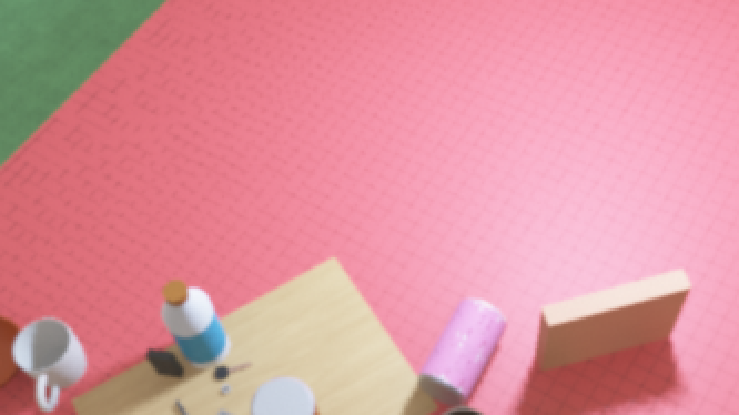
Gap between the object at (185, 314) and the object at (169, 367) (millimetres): 11
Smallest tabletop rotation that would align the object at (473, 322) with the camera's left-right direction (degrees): 61
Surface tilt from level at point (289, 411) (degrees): 0
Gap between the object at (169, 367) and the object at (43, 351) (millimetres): 97
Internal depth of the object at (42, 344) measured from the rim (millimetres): 64
